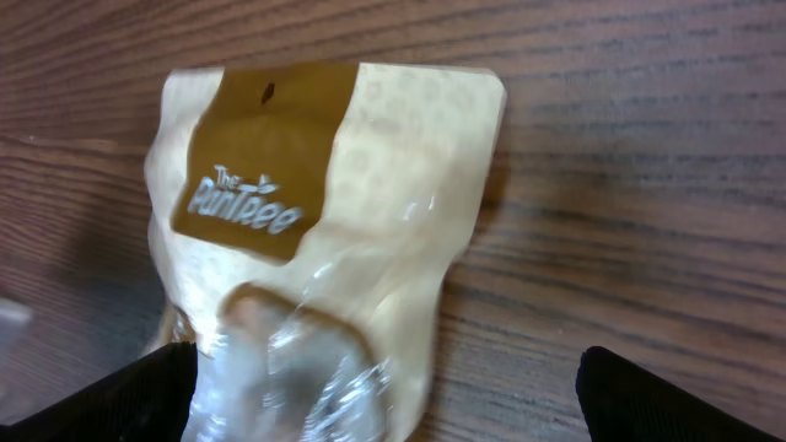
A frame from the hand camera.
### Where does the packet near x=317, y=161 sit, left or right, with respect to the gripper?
left

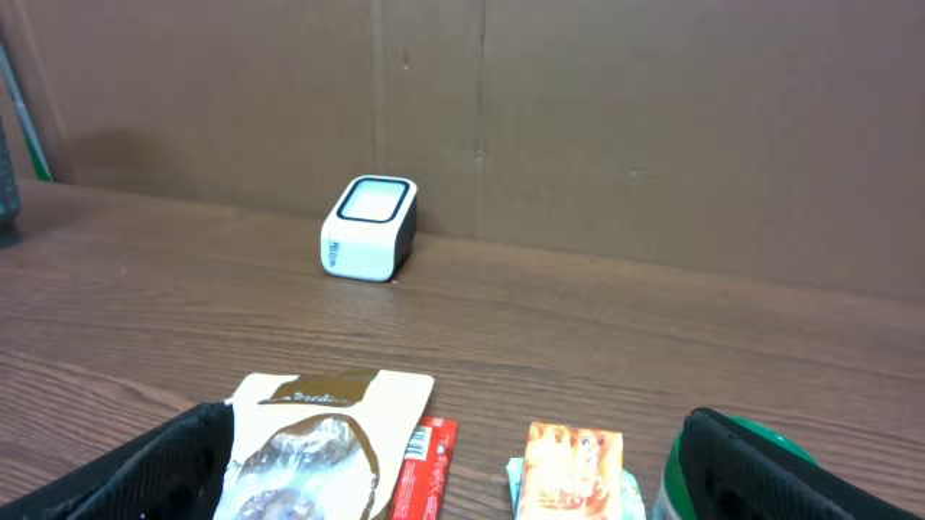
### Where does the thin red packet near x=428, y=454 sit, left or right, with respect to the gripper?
left

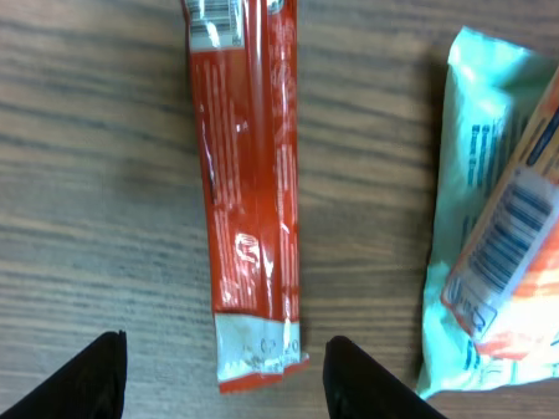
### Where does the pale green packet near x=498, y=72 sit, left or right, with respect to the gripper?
right

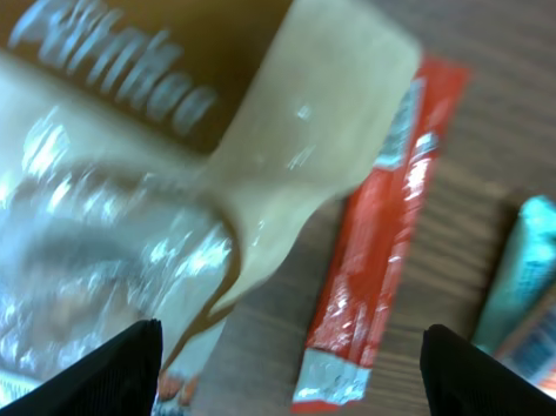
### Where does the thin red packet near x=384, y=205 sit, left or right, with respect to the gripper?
right

